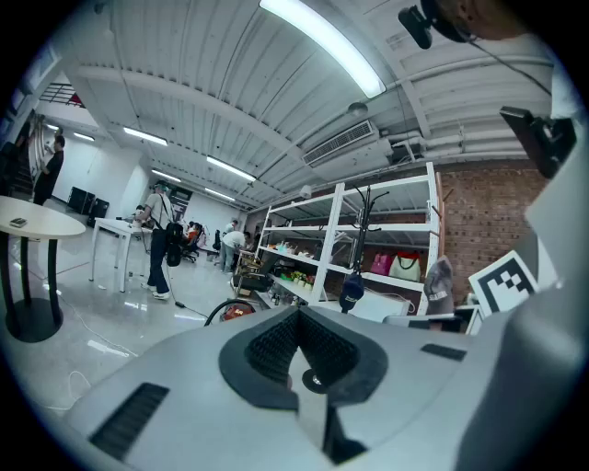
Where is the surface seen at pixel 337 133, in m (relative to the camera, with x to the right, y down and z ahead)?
(0.626, -1.581, 1.836)

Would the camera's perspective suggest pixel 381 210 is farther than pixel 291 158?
No

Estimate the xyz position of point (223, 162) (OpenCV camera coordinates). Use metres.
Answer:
(-1.645, -1.641, 2.696)

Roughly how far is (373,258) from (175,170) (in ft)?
22.269

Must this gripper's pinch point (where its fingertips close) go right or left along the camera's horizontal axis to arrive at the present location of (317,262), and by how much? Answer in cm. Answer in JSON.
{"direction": "right", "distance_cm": 22.4}

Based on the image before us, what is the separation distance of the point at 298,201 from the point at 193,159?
3.435 metres

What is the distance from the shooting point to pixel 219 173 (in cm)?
405.0

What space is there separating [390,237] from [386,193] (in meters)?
0.555

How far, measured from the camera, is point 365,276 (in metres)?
1.077

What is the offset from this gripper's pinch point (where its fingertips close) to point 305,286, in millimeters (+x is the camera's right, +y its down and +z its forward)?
(112, 687, 1839)

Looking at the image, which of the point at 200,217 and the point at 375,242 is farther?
the point at 200,217

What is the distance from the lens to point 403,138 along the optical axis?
4.197 feet

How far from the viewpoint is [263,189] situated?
14.997 ft

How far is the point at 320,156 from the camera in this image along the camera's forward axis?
6.730 ft

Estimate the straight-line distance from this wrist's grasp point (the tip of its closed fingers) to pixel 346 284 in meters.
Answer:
0.899

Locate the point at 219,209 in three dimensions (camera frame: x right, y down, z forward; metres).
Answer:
(-3.602, -1.230, 5.957)

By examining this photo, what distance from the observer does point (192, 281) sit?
2288mm

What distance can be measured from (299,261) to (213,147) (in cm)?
332.1

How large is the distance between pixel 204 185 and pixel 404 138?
243.90 inches

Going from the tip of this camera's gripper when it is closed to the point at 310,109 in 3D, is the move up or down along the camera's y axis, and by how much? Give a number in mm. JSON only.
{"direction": "up", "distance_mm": 1792}

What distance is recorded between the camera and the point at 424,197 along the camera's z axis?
3.536 ft

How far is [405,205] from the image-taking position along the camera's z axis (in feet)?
4.487

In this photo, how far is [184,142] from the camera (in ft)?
8.288

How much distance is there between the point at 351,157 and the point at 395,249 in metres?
1.424

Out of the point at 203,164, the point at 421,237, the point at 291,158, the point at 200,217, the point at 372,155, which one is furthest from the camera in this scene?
the point at 200,217

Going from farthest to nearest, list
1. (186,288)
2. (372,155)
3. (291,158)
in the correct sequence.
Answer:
(291,158) > (186,288) > (372,155)

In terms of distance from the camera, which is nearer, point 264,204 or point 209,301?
point 209,301
